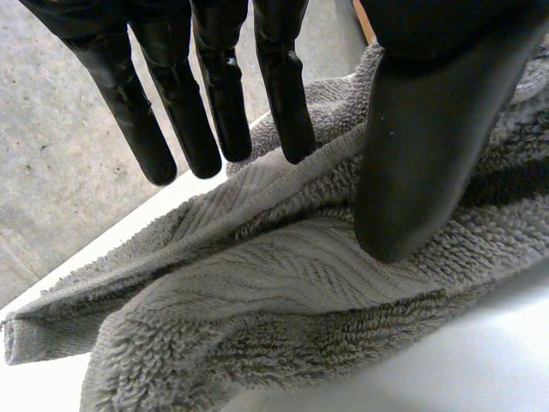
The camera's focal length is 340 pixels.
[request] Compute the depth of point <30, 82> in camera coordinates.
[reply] 53.0 centimetres
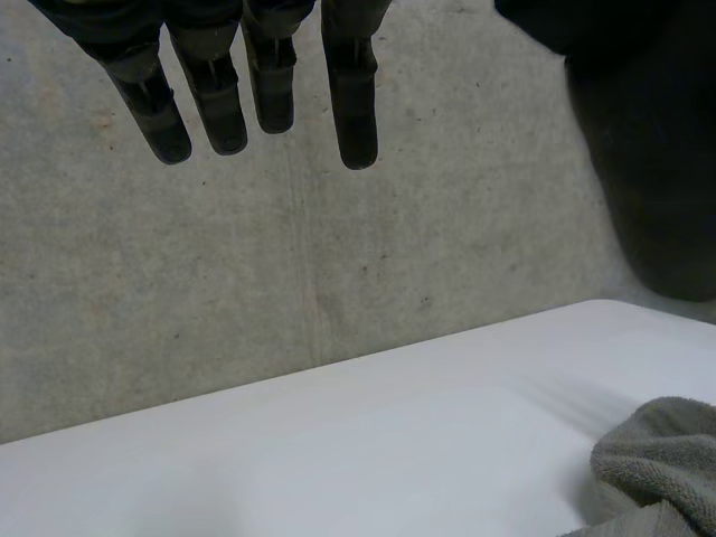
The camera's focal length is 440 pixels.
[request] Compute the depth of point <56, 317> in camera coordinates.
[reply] 58.7 centimetres
